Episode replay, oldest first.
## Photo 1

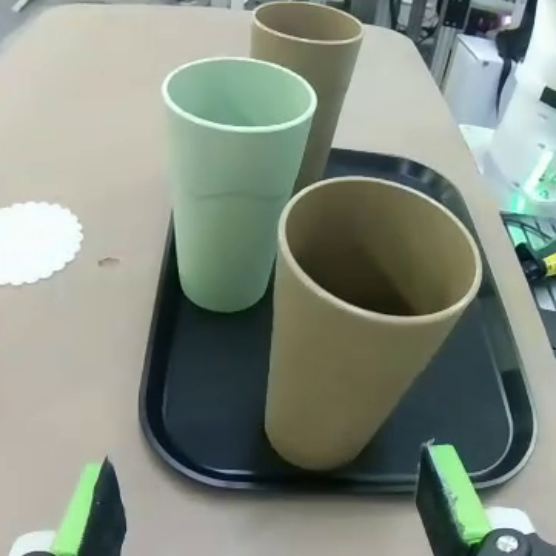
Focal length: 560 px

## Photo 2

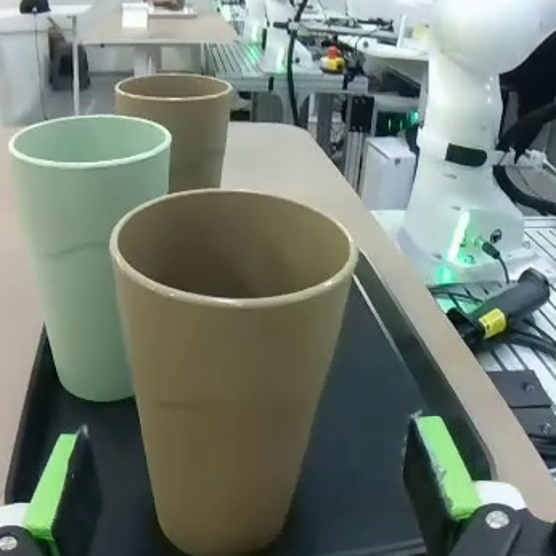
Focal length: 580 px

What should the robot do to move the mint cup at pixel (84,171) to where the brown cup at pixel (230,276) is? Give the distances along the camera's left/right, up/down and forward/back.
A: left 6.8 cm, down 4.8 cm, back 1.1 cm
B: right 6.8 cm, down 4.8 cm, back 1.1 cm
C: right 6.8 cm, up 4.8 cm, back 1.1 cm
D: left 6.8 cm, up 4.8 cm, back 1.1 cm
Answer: B
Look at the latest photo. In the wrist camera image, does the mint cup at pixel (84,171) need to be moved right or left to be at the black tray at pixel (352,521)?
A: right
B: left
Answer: A
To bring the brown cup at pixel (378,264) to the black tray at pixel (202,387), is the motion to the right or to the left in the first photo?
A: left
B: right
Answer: A
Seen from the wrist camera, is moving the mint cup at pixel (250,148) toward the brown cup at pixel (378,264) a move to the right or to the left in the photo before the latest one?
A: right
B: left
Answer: A
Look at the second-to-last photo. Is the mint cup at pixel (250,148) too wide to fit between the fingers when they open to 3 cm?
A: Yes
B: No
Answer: A
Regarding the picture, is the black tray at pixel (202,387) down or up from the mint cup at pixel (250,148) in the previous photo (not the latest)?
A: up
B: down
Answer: B
